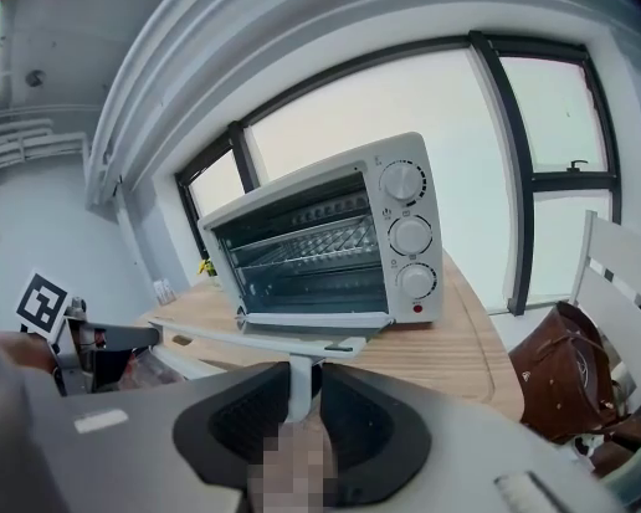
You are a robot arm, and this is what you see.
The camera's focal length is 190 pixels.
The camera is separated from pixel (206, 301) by 69.0 cm.
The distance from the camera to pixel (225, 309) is 55.6 cm.
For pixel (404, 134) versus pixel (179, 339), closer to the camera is pixel (404, 134).
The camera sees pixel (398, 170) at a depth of 19.6 cm.
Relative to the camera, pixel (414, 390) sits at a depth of 6.6 cm.
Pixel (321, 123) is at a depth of 104.8 cm.
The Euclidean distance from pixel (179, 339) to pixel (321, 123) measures 130.5 cm.
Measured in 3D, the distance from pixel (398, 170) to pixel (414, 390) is 20.7 cm.
